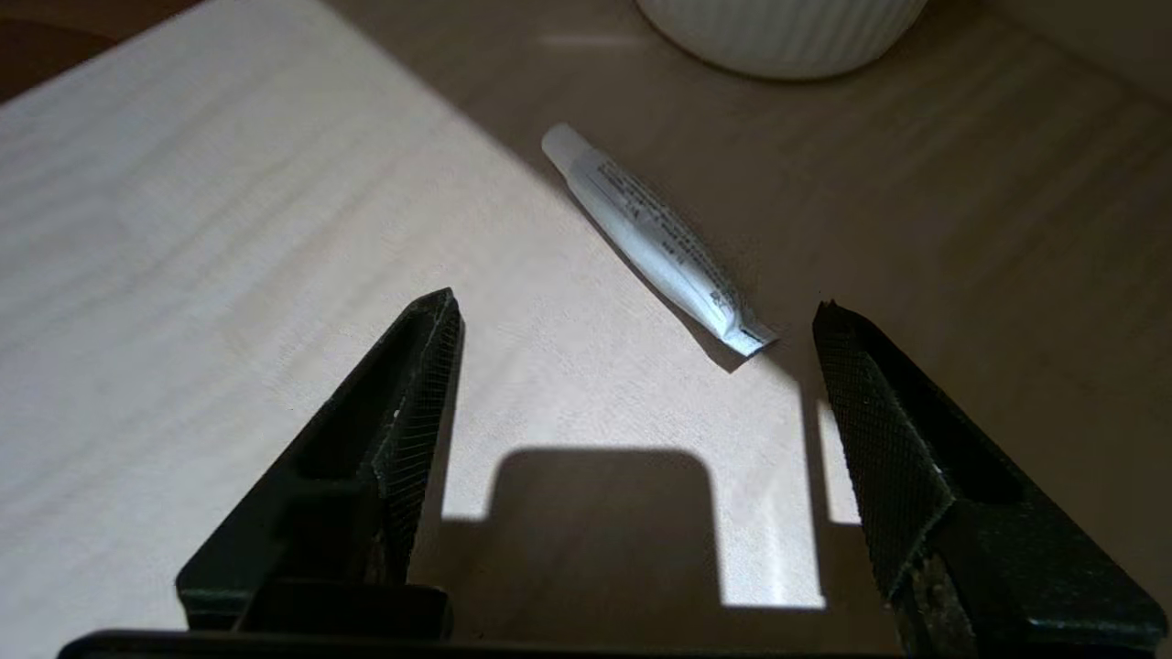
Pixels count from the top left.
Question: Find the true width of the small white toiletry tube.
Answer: 0.016 metres

